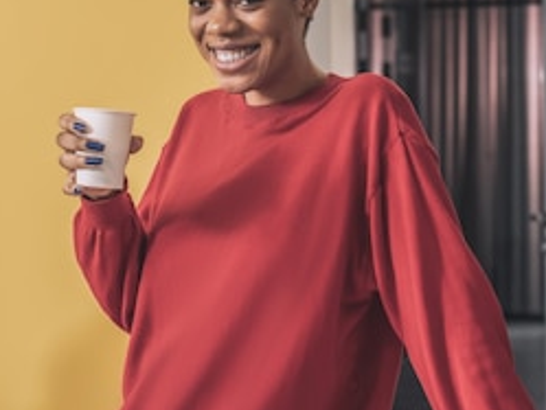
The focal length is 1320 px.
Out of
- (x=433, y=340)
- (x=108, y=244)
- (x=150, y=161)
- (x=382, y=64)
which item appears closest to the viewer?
(x=433, y=340)

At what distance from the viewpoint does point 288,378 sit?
142cm

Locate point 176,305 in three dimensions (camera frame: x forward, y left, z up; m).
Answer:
(1.51, 0.11, -0.11)

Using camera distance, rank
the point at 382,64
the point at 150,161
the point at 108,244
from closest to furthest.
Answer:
the point at 108,244 < the point at 150,161 < the point at 382,64

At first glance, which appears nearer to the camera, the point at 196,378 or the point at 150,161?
the point at 196,378

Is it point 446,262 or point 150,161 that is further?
point 150,161

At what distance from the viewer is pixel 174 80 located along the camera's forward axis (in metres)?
3.57

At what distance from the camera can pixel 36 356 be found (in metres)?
3.76

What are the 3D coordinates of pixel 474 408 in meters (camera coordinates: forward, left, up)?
(1.25, -0.19, -0.19)

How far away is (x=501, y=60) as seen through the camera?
624cm

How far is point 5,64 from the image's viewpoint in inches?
147

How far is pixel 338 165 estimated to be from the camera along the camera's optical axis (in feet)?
4.72

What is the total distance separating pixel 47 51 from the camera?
370 cm

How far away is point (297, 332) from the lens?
4.68 ft

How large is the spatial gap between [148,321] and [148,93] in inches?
83.0

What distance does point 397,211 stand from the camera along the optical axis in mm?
1383

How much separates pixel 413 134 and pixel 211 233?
0.85ft

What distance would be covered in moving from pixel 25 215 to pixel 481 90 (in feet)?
9.80

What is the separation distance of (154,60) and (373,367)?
2.20m

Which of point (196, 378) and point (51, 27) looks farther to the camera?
point (51, 27)

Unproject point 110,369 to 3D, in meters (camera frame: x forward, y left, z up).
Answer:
(3.68, 0.45, -0.46)

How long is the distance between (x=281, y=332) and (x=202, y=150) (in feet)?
0.87

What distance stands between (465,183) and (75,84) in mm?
2964
